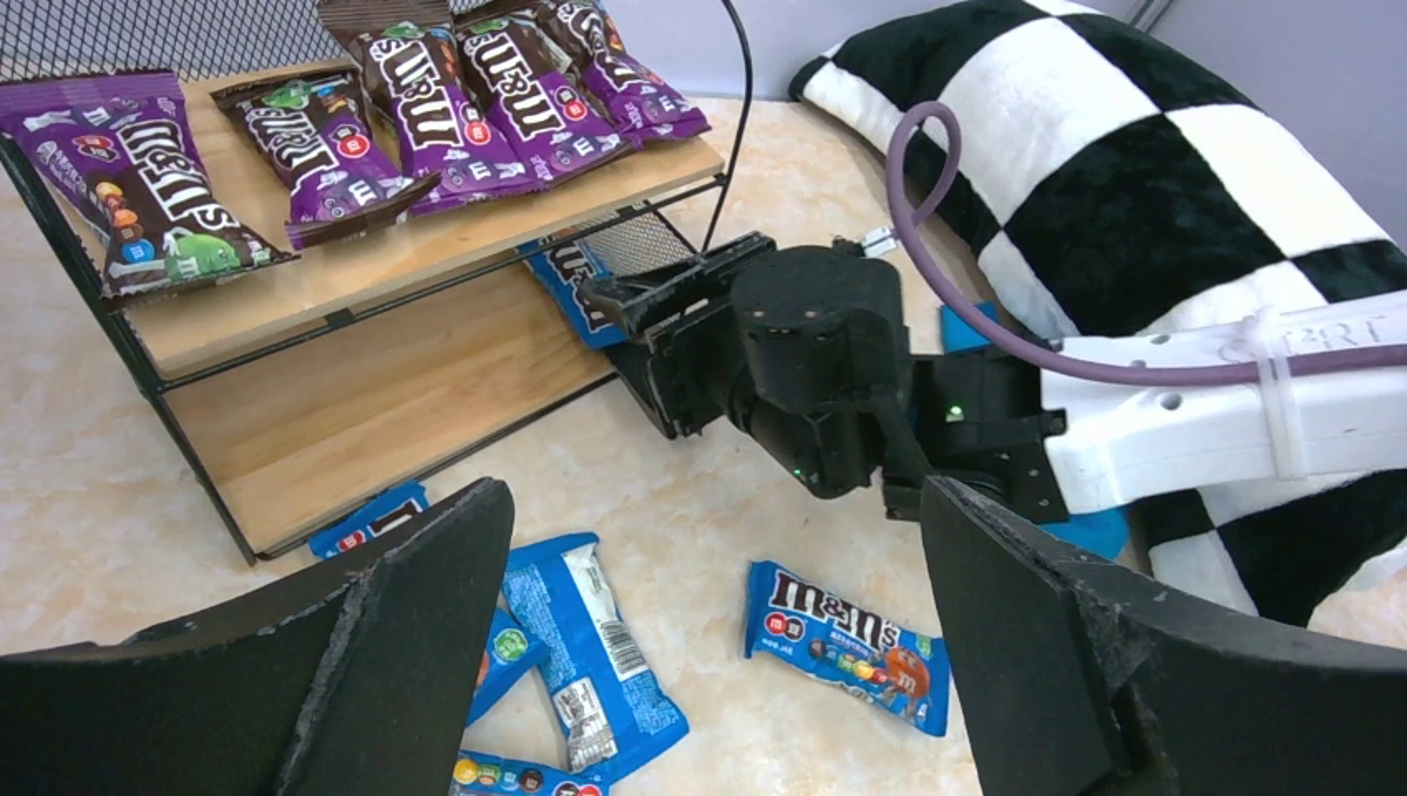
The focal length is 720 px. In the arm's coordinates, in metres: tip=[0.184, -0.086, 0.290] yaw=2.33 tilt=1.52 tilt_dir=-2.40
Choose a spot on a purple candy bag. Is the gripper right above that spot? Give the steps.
Purple candy bag: pixel (394, 33)
Spot straight below the gripper: (576, 748)
Gap right in the picture ~ -0.139 m
Gap up in the picture ~ 0.270 m
Picture right, in the arm's axes = (cos(yaw), sin(yaw)) = (cos(2.33), sin(2.33)) = (-0.688, 0.725)
Picture up, in the arm's axes = (-sin(yaw), cos(yaw)) = (-0.725, -0.688)
Move = gap right * picture right + gap up * picture up = -0.139 * (-0.688, 0.725) + 0.270 * (-0.725, -0.688) = (-0.100, -0.287) m
Goal = tip + move = (0.184, -0.086) + (-0.100, -0.287) = (0.084, -0.373) m
Distance to move = sqrt((-0.100)**2 + (-0.287)**2) = 0.304 m
Lined up (within 0.02 m)? 0.304 >= 0.02, so no
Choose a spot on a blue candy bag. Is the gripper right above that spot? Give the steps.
Blue candy bag: pixel (813, 629)
Spot straight below the gripper: (576, 748)
Gap right in the picture ~ 0.128 m
Gap up in the picture ~ 0.069 m
Picture right, in the arm's axes = (cos(yaw), sin(yaw)) = (cos(2.33), sin(2.33)) = (-0.688, 0.725)
Picture up, in the arm's axes = (-sin(yaw), cos(yaw)) = (-0.725, -0.688)
Move = gap right * picture right + gap up * picture up = 0.128 * (-0.688, 0.725) + 0.069 * (-0.725, -0.688) = (-0.138, 0.045) m
Goal = tip + move = (0.184, -0.086) + (-0.138, 0.045) = (0.046, -0.041) m
Distance to move = sqrt((-0.138)**2 + 0.045**2) = 0.145 m
Lined up (within 0.02 m)? 0.145 >= 0.02, so no
